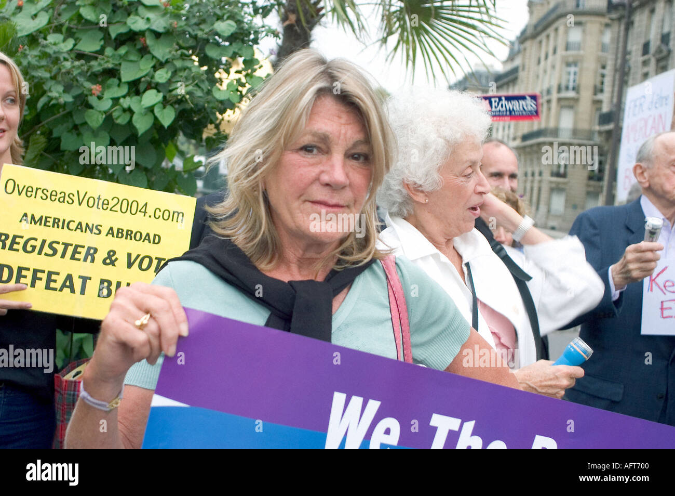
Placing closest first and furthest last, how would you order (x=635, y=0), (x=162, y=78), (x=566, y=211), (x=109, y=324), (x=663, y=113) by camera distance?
(x=109, y=324) < (x=162, y=78) < (x=663, y=113) < (x=635, y=0) < (x=566, y=211)

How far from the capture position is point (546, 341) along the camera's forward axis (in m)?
2.96

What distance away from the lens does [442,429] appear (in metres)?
1.62

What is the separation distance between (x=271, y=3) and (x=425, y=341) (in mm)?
2285

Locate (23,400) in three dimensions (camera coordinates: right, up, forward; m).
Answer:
(-1.10, -0.54, 2.21)

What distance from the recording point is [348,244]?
1771 mm

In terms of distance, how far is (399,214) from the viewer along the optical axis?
261 centimetres

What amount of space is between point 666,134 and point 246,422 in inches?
110

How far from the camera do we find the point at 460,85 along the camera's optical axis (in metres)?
5.30

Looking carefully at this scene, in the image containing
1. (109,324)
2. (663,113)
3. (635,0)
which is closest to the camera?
(109,324)

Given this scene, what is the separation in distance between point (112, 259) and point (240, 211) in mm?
769

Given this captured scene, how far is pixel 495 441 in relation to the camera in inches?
65.4

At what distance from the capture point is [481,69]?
5.79m

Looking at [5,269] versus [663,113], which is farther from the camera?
[663,113]

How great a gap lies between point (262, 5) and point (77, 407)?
8.19 ft

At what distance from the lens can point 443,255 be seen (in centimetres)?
242

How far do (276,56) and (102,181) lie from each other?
1912 mm

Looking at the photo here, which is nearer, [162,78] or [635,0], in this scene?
[162,78]

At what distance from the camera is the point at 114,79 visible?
114 inches

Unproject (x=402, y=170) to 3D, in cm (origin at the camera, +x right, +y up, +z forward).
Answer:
(26, 31, 251)

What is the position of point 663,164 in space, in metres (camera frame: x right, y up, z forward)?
(1.66, 0.43, 3.19)

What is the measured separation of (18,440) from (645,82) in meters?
6.84
